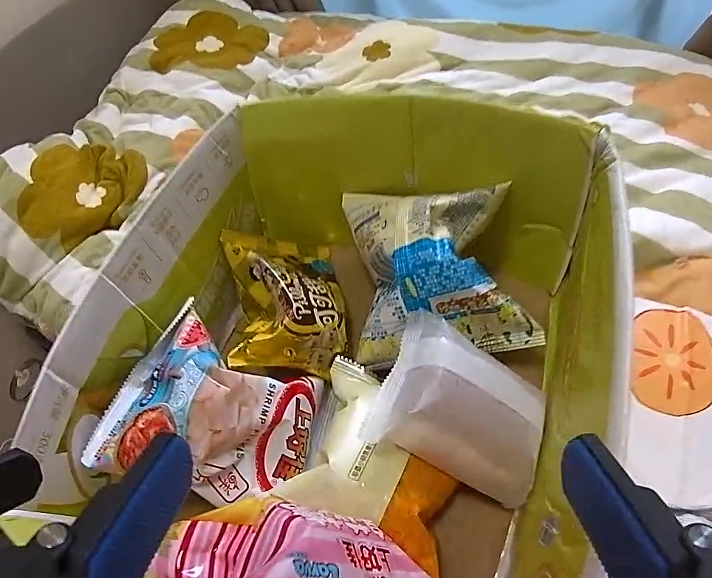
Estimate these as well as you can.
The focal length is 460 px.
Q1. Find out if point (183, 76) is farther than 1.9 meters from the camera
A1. no

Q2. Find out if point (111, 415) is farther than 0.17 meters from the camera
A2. yes

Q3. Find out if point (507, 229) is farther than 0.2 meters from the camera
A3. yes

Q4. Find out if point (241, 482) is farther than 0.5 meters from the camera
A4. no

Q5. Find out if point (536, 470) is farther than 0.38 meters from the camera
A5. no

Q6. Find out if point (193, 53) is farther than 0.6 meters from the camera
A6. yes

